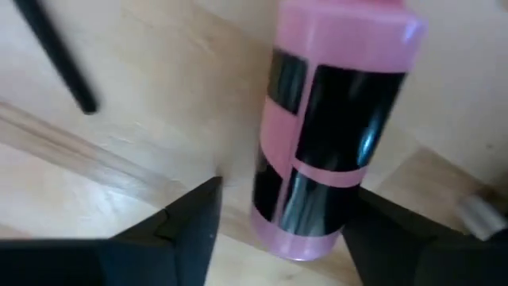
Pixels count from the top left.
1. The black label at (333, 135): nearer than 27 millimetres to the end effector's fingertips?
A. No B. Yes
A. No
